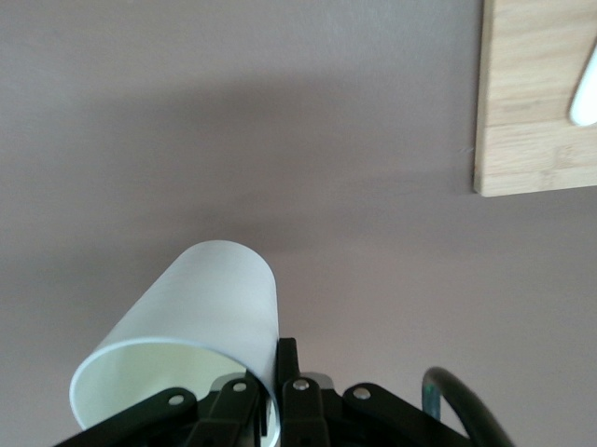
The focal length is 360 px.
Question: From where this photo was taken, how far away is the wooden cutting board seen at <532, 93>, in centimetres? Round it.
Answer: 25cm

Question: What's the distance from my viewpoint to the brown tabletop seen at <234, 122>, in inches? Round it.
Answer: 11in

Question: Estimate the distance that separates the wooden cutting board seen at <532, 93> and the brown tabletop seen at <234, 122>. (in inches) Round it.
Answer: 8in

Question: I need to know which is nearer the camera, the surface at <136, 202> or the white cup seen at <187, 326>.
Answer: the white cup seen at <187, 326>

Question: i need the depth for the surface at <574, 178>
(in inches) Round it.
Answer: 11in

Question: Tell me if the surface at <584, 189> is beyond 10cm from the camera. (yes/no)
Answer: yes

